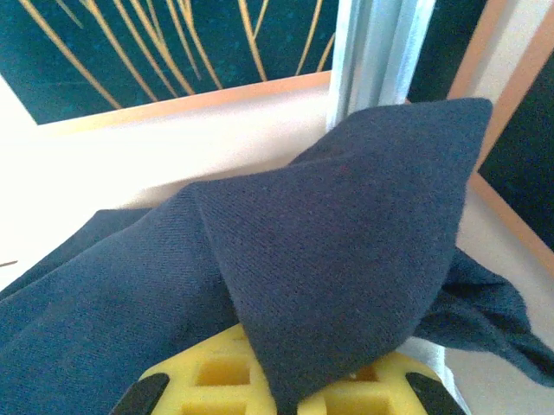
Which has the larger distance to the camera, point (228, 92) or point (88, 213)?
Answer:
point (88, 213)
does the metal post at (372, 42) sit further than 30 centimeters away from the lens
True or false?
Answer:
False.
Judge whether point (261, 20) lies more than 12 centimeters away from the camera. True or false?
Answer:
True.
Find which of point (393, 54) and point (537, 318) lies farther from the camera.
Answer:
point (393, 54)
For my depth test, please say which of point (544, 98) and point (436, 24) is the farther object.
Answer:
point (436, 24)
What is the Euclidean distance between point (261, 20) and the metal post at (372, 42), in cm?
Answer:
7.2
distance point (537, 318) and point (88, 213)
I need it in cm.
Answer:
31.9
